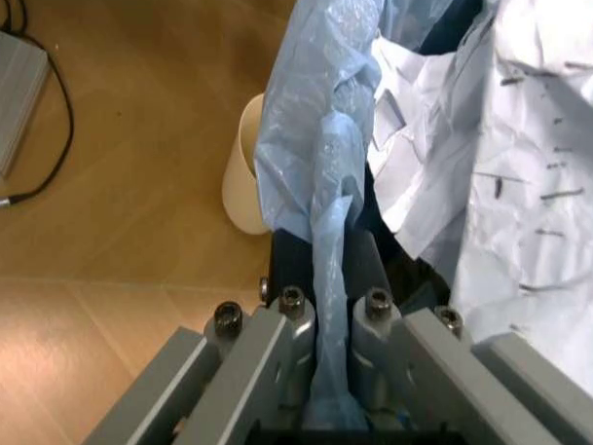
The surface at [171, 199] lies at roughly 84 centimeters from the camera.
The surface at [115, 141] and the surface at [32, 408] sit about 48 centimeters from each other.
The camera is separated from the surface at [115, 141] by 81 centimeters.
The surface at [181, 312] appears at a camera distance of 78 centimeters.
Looking through the camera, the surface at [139, 303] is about 74 centimeters away.
The surface at [32, 51] appears at a camera distance of 73 centimeters.
